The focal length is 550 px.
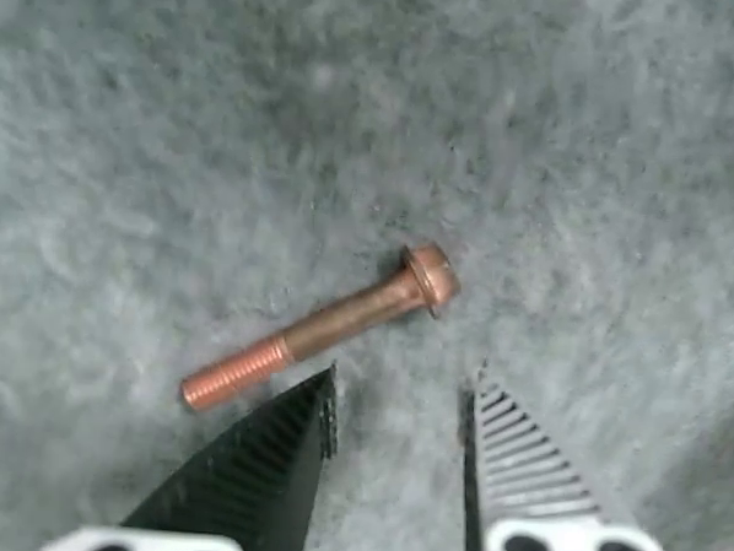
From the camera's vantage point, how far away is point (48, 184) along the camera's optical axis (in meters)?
0.123

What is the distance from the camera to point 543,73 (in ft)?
0.454

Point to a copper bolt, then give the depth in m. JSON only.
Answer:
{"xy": [324, 327], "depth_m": 0.151}

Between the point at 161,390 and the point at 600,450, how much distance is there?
152mm

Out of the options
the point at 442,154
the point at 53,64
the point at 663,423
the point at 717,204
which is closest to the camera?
the point at 53,64

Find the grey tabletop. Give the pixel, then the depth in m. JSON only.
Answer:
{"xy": [161, 128], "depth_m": 0.124}

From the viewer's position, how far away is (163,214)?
132 mm

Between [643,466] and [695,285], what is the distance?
0.075 meters

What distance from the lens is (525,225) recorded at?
155mm

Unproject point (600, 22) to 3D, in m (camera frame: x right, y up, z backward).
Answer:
(0.058, 0.062, -0.136)

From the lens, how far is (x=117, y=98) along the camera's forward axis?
11.9cm

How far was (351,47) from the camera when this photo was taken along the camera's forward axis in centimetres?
12.6

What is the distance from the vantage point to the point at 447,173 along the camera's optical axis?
14.4 centimetres

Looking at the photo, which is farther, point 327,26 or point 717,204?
point 717,204

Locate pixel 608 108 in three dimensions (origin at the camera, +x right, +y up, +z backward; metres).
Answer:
(0.064, 0.044, -0.146)

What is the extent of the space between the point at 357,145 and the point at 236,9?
40 mm

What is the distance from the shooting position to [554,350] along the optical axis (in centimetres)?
17.6

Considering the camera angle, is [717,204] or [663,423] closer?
[717,204]

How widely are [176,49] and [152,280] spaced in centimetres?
5.4
